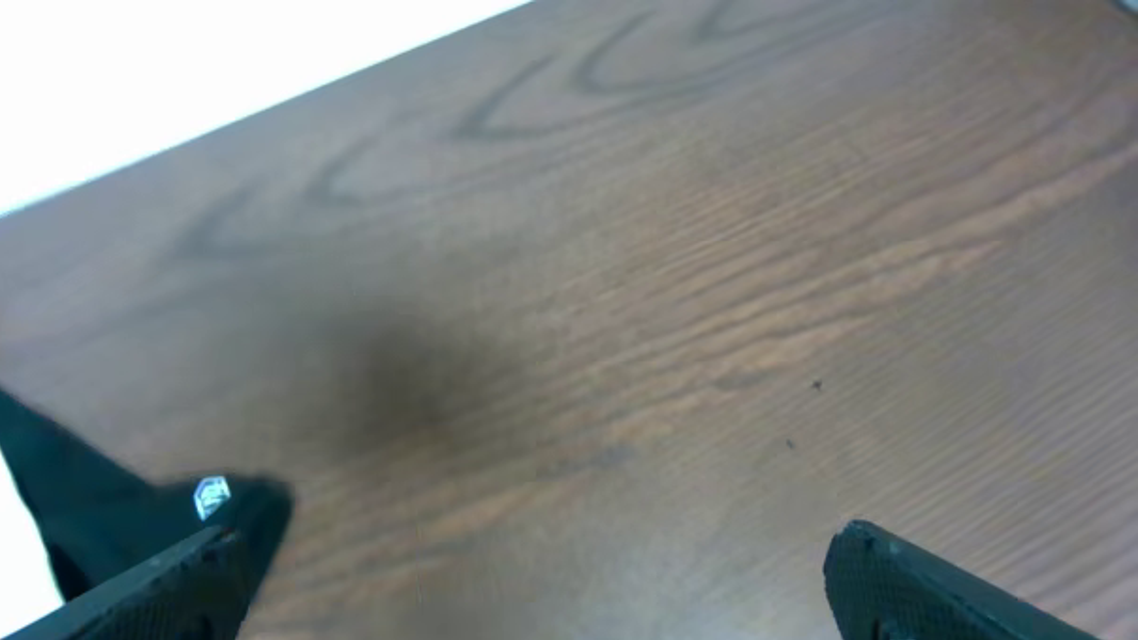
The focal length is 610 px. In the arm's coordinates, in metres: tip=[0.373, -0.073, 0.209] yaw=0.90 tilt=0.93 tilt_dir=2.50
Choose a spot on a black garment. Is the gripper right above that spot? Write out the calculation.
Black garment: pixel (111, 518)
Going straight down, the gripper lands at: (550, 620)
Error right in the image ~ -0.219 m
Error up in the image ~ 0.043 m
Image right, in the arm's axes = (cos(yaw), sin(yaw)) = (cos(0.90), sin(0.90)) = (0.622, 0.783)
Image up, in the arm's axes = (-sin(yaw), cos(yaw)) = (-0.783, 0.622)
Move = error right * image right + error up * image up = -0.219 * (0.622, 0.783) + 0.043 * (-0.783, 0.622) = (-0.170, -0.145) m
Goal = tip + move = (0.373, -0.073) + (-0.170, -0.145) = (0.203, -0.218) m
Length of the move = sqrt((-0.170)**2 + (-0.145)**2) = 0.223 m
Lined up (within 0.02 m)? 0.223 >= 0.02, so no
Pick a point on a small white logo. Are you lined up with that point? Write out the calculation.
Small white logo: pixel (211, 492)
Going straight down, the gripper lands at: (550, 620)
Error right in the image ~ -0.172 m
Error up in the image ~ 0.056 m
Image right, in the arm's axes = (cos(yaw), sin(yaw)) = (cos(0.90), sin(0.90)) = (0.622, 0.783)
Image up, in the arm's axes = (-sin(yaw), cos(yaw)) = (-0.783, 0.622)
Move = error right * image right + error up * image up = -0.172 * (0.622, 0.783) + 0.056 * (-0.783, 0.622) = (-0.151, -0.100) m
Goal = tip + move = (0.373, -0.073) + (-0.151, -0.100) = (0.222, -0.173) m
Length of the move = sqrt((-0.151)**2 + (-0.100)**2) = 0.181 m
Lined up (within 0.02 m)? 0.181 >= 0.02, so no
